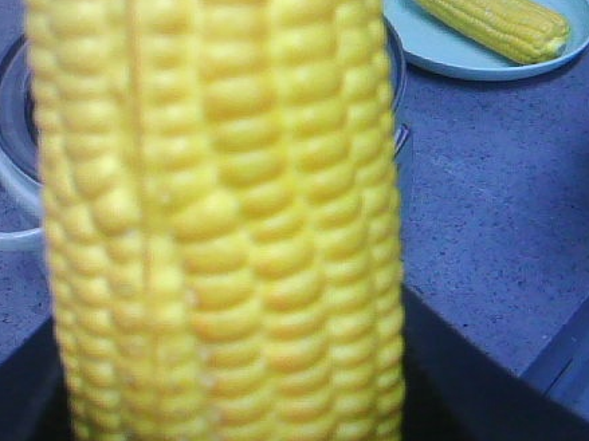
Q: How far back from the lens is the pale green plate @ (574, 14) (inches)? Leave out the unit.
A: 24.5
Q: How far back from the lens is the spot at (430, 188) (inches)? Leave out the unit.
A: 19.6
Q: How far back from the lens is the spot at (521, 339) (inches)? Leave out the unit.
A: 16.8
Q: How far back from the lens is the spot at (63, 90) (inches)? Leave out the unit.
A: 2.9
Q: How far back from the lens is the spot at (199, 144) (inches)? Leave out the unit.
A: 2.9
